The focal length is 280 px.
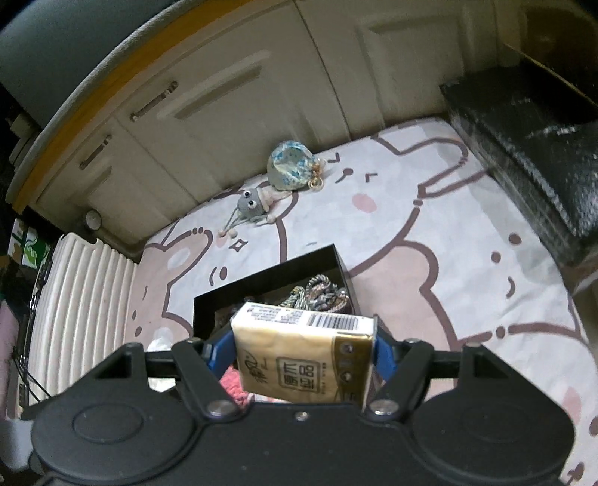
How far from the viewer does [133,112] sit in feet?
1.160

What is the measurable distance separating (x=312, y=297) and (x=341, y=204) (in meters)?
0.173

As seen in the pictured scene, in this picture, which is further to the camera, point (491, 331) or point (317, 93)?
point (317, 93)

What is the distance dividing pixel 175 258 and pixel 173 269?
0.081 ft

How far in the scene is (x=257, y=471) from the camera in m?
0.038

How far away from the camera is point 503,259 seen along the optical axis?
0.917ft

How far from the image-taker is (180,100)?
0.363m

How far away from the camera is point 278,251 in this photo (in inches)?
16.50

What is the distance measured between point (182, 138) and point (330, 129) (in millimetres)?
265

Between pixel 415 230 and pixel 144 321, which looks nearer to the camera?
pixel 415 230

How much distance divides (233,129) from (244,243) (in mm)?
200

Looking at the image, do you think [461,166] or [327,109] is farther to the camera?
[327,109]

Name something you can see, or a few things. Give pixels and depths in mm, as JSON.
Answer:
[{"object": "tissue pack", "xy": [303, 355], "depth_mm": 118}]

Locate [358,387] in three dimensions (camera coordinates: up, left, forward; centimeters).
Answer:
(-5.8, -2.5, 11.7)

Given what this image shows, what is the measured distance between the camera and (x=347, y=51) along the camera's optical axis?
1.107 feet

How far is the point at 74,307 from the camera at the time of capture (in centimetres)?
39.1

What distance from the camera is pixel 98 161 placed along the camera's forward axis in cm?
40.7

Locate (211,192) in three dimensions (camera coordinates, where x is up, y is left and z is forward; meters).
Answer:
(0.138, 0.194, 0.545)
